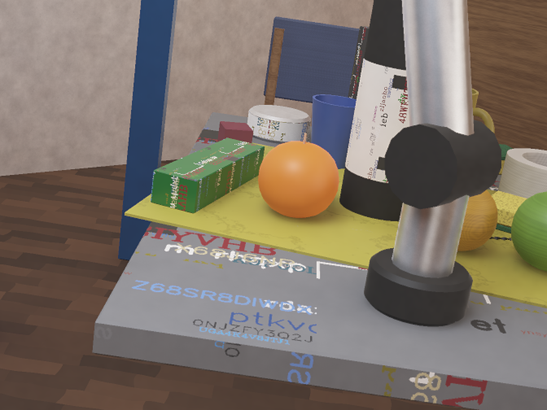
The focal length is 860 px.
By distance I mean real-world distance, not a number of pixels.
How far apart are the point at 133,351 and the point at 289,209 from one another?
0.890 ft

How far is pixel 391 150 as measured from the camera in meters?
0.647

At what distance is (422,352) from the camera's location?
617 mm

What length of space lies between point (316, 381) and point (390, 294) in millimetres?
99

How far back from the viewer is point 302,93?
2.501 m

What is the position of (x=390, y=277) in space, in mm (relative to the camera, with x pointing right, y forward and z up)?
(89, 658, -56)

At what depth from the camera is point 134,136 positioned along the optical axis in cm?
266.4

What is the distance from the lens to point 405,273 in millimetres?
663

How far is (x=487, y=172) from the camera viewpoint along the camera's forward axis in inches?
25.51

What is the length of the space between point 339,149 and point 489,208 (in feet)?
0.911

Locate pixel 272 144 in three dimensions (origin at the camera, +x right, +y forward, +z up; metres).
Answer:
(-0.002, 1.132, 0.080)

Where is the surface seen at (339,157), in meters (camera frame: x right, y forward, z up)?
(0.081, 1.043, 0.058)

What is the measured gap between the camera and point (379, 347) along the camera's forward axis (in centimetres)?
61.5

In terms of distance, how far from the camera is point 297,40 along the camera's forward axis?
2.454 m

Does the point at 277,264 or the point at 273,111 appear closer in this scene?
the point at 277,264

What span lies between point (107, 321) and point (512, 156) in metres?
0.609

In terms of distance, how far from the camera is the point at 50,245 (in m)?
2.827

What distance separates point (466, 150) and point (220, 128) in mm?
472

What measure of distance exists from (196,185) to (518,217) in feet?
0.990
